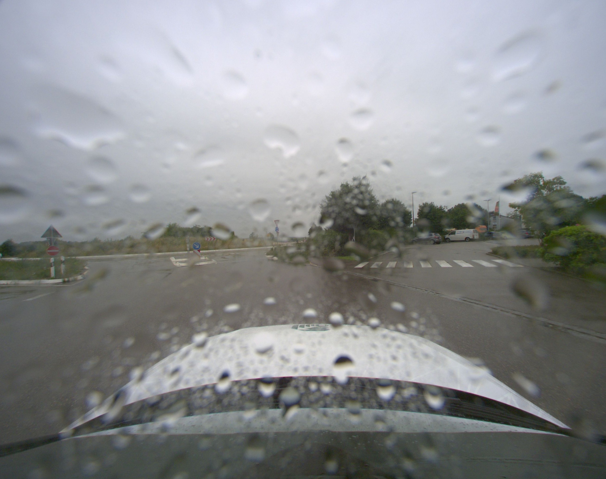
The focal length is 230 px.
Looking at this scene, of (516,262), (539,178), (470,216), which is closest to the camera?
(516,262)

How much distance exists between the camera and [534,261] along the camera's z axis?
985 cm

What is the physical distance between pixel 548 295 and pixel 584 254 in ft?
9.64

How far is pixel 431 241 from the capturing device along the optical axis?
1212 inches

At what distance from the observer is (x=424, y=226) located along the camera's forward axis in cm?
3912

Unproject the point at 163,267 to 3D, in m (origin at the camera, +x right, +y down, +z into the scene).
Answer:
(-10.40, 2.10, 16.41)

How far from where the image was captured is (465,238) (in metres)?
36.1

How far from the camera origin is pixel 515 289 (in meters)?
5.85

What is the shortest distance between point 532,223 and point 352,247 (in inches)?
423

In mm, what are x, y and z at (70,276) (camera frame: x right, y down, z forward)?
(-12626, 2011, 12085)

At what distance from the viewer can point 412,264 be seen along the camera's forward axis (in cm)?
1143

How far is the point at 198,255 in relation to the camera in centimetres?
1782

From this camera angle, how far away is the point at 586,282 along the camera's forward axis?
608 cm

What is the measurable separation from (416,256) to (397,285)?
8.42 meters

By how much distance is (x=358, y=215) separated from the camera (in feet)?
55.0

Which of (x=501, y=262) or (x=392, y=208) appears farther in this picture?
(x=392, y=208)

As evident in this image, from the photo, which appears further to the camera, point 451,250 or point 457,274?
point 451,250

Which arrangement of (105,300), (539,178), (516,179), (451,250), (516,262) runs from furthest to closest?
(451,250), (516,179), (539,178), (516,262), (105,300)

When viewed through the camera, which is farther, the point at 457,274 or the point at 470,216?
the point at 470,216

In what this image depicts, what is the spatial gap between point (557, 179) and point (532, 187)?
106 cm

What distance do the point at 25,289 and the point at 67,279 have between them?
153 centimetres

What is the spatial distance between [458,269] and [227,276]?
33.0ft

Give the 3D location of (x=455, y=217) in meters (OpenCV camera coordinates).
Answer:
(27.29, -3.80, 41.77)
